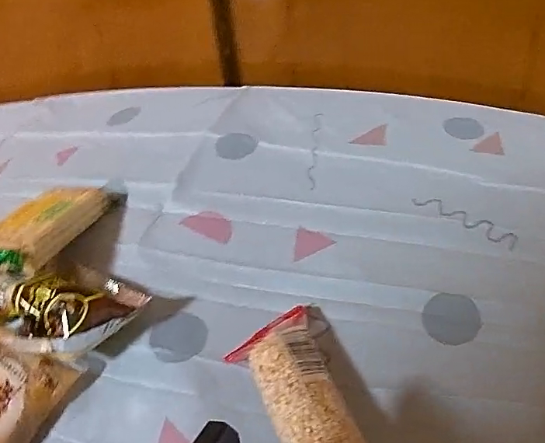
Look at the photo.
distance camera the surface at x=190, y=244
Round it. Depth: 28 cm.
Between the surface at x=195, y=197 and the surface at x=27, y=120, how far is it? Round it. approx 28 cm
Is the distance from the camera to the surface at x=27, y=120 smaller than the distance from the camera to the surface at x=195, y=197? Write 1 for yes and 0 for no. 0
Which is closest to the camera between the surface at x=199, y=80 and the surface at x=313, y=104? The surface at x=313, y=104 is in front.
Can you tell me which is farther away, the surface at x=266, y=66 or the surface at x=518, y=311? That's the surface at x=266, y=66.
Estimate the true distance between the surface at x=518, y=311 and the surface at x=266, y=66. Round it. Looks like 31 cm.
